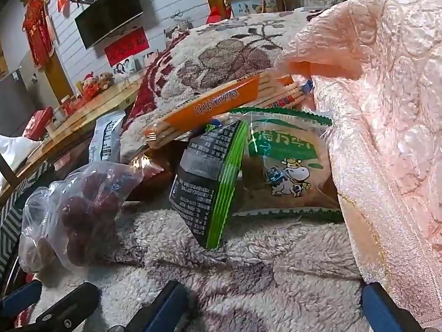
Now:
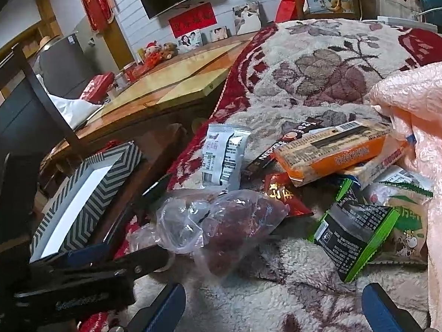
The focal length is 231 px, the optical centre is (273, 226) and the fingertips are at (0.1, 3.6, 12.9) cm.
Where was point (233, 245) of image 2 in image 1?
[85, 224]
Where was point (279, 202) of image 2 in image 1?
[133, 168]
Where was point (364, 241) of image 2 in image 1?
[214, 178]
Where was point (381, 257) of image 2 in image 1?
[255, 203]
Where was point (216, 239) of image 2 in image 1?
[62, 216]
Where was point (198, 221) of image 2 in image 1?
[55, 203]
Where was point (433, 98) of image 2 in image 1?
[320, 31]
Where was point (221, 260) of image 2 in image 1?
[75, 244]
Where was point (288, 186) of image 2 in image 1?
[150, 153]
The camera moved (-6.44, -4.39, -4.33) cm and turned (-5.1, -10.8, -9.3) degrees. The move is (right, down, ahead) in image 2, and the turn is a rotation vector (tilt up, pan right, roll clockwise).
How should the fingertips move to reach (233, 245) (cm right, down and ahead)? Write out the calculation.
In image 1: (85, 224)
Lens distortion: too large to triangulate
Depth by eye ≈ 16.7 cm
Right of the camera = (x - centre x) · depth / focal length = (233 - 273) · 16.7 / 231 = -2.9 cm
Down from the camera = (y - centre y) · depth / focal length = (245 - 226) · 16.7 / 231 = 1.4 cm
Offset = (right, down, depth) - fingertips = (-2.9, 1.4, 16.7) - (0.1, 3.6, 12.9) = (-3.0, -2.2, 3.8) cm
Would closing now pinch that exact spot? no
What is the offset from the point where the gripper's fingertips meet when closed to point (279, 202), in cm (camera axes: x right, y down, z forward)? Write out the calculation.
In image 1: (133, 168)
Lens distortion: too large to triangulate
Depth by eye ≈ 18.1 cm
Right of the camera = (x - centre x) · depth / focal length = (279 - 273) · 18.1 / 231 = 0.5 cm
Down from the camera = (y - centre y) · depth / focal length = (202 - 226) · 18.1 / 231 = -1.9 cm
Offset = (right, down, depth) - fingertips = (0.5, -1.9, 18.1) - (0.1, 3.6, 12.9) = (0.4, -5.5, 5.2) cm
Would closing now pinch that exact spot? no
